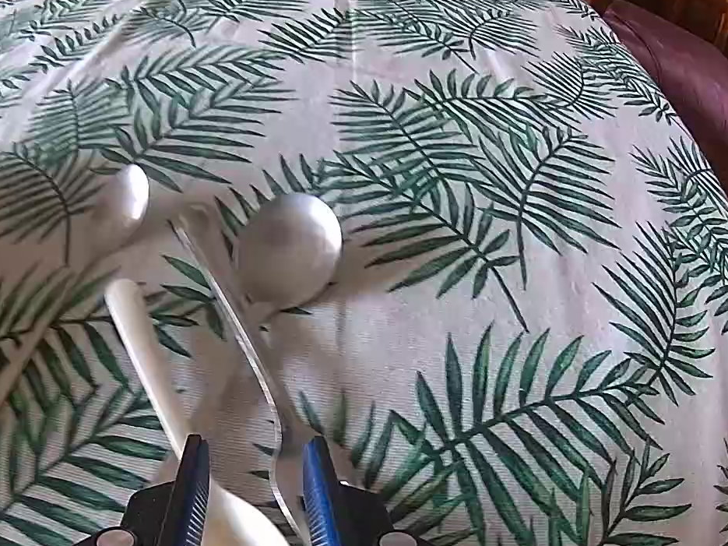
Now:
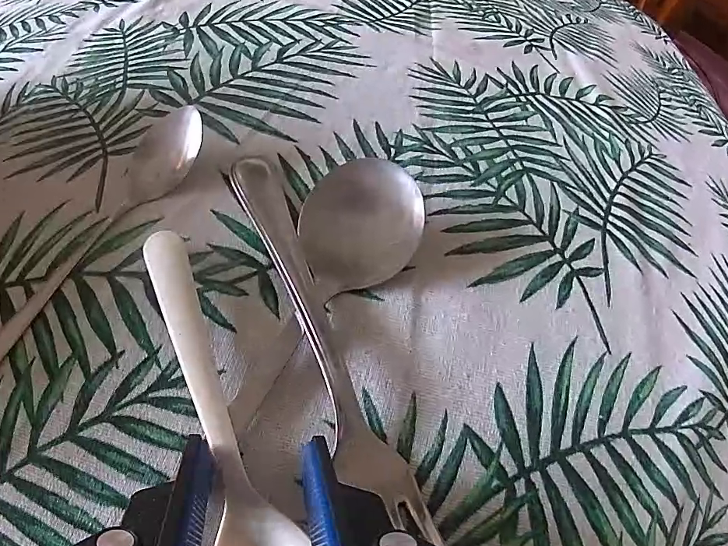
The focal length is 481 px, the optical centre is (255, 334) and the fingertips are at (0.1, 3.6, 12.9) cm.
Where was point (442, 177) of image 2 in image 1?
[361, 196]
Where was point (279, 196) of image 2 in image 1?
[217, 236]
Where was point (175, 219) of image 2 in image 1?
[131, 266]
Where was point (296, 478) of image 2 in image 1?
[252, 470]
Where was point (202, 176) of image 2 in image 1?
[151, 226]
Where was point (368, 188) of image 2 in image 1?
[291, 221]
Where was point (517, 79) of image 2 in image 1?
[434, 88]
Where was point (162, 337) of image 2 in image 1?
[130, 369]
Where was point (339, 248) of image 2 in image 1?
[269, 276]
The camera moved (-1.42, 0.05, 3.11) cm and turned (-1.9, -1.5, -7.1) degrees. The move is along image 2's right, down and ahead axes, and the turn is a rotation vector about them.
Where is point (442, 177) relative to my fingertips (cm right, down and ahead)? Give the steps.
Match in image 1: (361, 196)
Lens distortion: too large to triangulate
Depth by eye ≈ 18.3 cm
Right of the camera ≈ 7.8 cm
Down from the camera ≈ -6.6 cm
From the fingertips = (right, down, depth) − fingertips = (7.8, -6.6, 18.3) − (0.1, 3.6, 12.9) = (7.7, -10.2, 5.4) cm
Between the fingers? no
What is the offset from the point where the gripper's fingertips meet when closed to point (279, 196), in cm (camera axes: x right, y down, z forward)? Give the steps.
Match in image 1: (217, 236)
Lens distortion: small
Corrected for the turn = (217, 236) rotated by (1.9, 1.5, 7.1) degrees = (243, 216)
Disparity in x = 243 − 279 = -36 px
Pixels from centre = 243 − 255 = -12 px
Depth = (focal length × move right − pixels from centre × move ahead) ÷ disparity = (481 × (-1.42) − (-12) × 3.11) ÷ (-36) = (-683.02 − (-37.32)) ÷ (-36) = -645.7 ÷ (-36) = 17.9 cm
Right of the camera ≈ 0.9 cm
Down from the camera ≈ -5.3 cm
From the fingertips = (right, down, depth) − fingertips = (0.9, -5.3, 17.9) − (0.1, 3.6, 12.9) = (0.8, -8.9, 5.0) cm
Between the fingers? no
